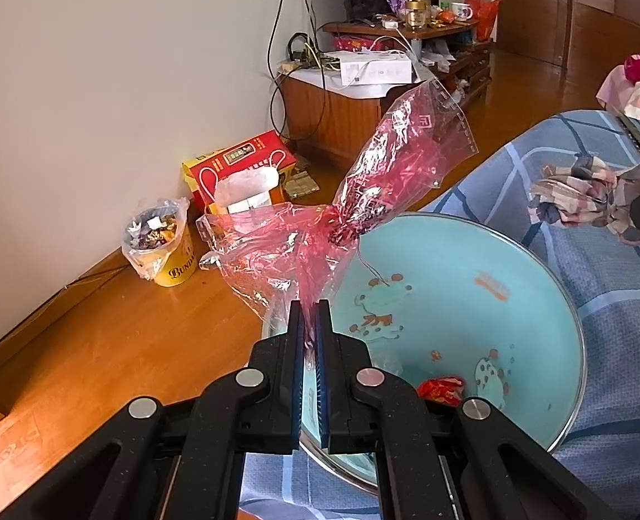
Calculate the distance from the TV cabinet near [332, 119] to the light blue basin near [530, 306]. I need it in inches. 45.6
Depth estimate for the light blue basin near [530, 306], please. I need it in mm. 242
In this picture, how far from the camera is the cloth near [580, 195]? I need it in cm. 13.5
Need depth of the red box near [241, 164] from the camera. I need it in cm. 106.8
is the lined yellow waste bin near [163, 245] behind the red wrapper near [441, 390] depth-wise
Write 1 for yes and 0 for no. 1
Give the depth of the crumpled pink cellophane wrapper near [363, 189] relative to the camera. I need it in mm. 132
